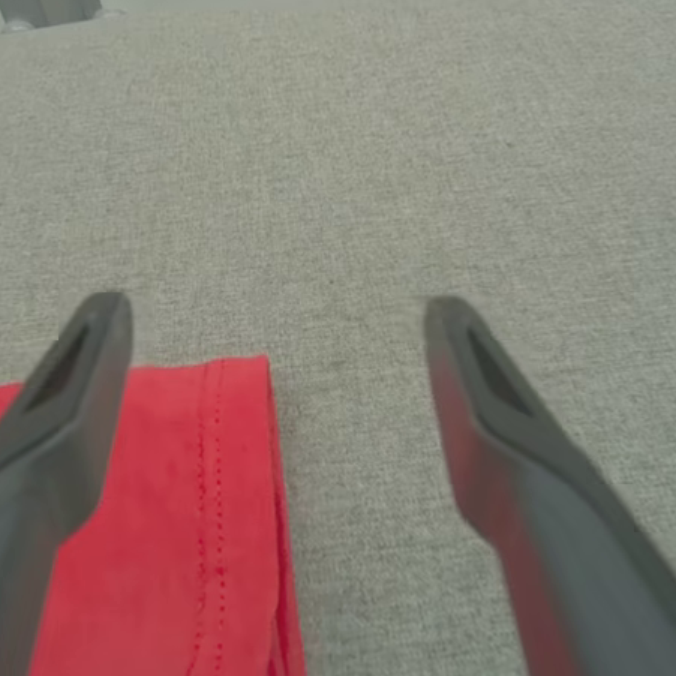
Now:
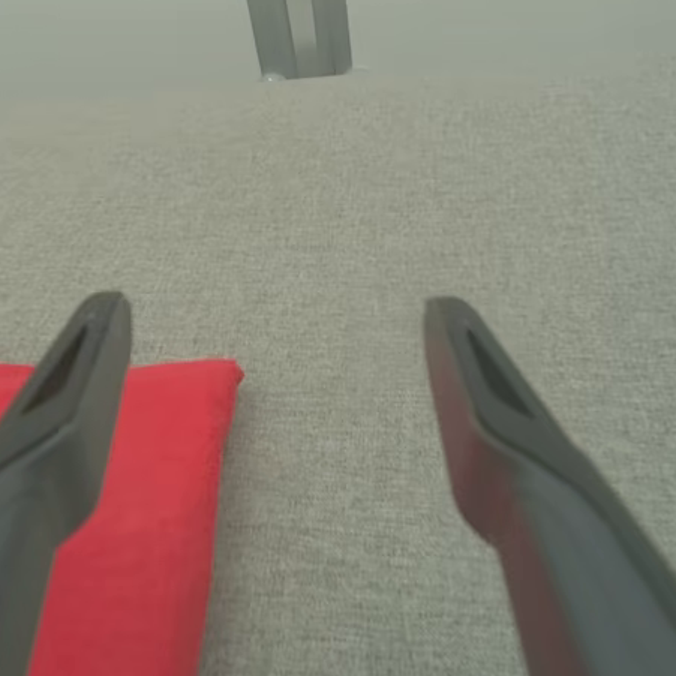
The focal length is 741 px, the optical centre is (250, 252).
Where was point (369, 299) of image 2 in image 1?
[15, 294]
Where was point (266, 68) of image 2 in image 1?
[8, 15]
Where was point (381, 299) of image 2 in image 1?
[28, 293]
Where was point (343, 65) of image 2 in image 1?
[92, 7]
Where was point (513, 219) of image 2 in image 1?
[179, 182]
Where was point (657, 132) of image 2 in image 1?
[336, 67]
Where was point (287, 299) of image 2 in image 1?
out of view
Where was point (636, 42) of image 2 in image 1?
out of view
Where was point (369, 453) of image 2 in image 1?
out of view
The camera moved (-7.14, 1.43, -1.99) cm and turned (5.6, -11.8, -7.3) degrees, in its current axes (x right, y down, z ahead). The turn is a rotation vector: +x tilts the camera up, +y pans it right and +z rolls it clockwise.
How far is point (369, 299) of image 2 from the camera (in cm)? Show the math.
Match in image 1: (15, 294)
Lens distortion: small
Corrected for the turn = (15, 294) rotated by (-5.6, 11.8, 7.3) degrees = (165, 344)
Parallax in x = 165 - 369 = -204 px
Pixels from centre = 165 - 250 = -85 px
Depth = (focal length × move right - pixels from centre × move ahead) / parallax = (741 × (-7.14) - (-85) × (-1.99)) / (-204) = (-5290.74 - 169.15) / (-204) = -5459.89 / (-204) = 26.8 cm
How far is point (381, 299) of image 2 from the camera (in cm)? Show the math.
Match in image 1: (28, 293)
Lens distortion: small
Corrected for the turn = (28, 293) rotated by (-5.6, 11.8, 7.3) degrees = (178, 345)
Parallax in x = 178 - 381 = -203 px
Pixels from centre = 178 - 250 = -72 px
Depth = (focal length × move right - pixels from centre × move ahead) / parallax = (741 × (-7.14) - (-72) × (-1.99)) / (-203) = (-5290.74 - 143.28) / (-203) = -5434.02 / (-203) = 26.8 cm
